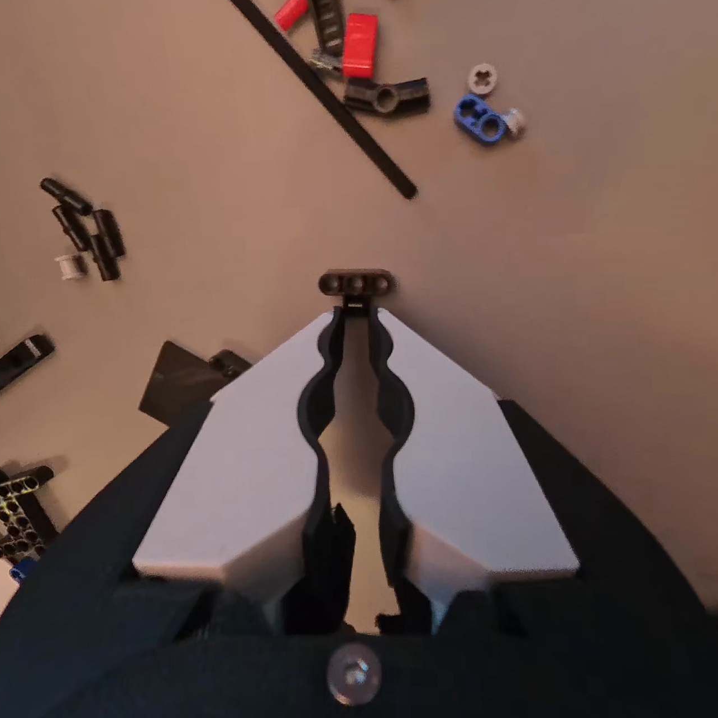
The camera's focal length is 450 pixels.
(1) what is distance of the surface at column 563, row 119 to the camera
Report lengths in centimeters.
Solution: Roughly 12.9 centimeters
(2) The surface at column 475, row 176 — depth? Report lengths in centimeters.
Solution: Roughly 13.7 centimeters
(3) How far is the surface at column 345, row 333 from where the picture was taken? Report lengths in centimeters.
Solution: Roughly 15.9 centimeters
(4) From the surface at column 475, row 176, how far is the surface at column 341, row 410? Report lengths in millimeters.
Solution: Roughly 91 millimeters
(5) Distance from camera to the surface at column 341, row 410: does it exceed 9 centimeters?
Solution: Yes
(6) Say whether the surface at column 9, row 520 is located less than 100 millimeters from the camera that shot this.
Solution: No
